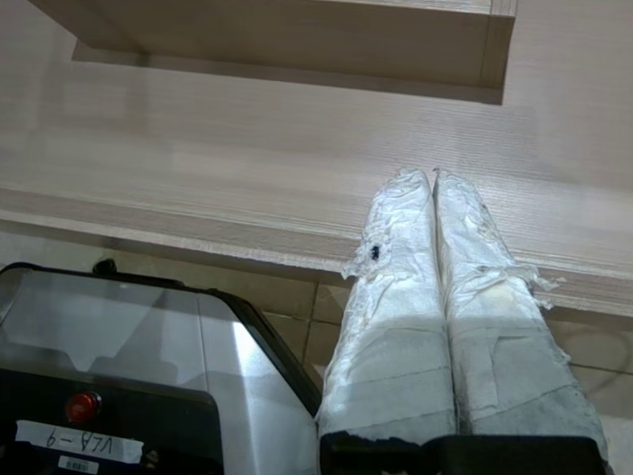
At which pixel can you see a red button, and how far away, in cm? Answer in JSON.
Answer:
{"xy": [80, 407], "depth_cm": 50.0}

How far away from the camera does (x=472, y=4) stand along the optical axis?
1.149 ft

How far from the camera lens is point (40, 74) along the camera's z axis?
56.8cm

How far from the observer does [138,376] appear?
50.4 centimetres

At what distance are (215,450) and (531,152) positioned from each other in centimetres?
38.5

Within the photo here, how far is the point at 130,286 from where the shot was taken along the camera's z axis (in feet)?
1.714

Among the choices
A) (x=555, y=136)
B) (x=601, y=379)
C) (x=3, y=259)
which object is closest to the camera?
(x=555, y=136)

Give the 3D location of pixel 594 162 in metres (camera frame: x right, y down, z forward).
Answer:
(0.244, -0.066, 0.423)

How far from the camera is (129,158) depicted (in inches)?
20.82

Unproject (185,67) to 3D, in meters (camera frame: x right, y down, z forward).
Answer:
(-0.130, -0.171, 0.531)

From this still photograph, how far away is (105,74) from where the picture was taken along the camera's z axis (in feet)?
1.808

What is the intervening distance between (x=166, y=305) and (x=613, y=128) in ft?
1.448

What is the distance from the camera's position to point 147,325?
20.09 inches

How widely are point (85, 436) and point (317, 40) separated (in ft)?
1.361

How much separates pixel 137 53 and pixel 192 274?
323 mm

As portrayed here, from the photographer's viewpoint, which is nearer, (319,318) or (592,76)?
(592,76)

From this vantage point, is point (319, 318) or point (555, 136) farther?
point (319, 318)

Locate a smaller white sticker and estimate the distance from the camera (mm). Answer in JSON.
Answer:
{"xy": [79, 464], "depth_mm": 509}

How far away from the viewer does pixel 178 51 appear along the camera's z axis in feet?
1.707
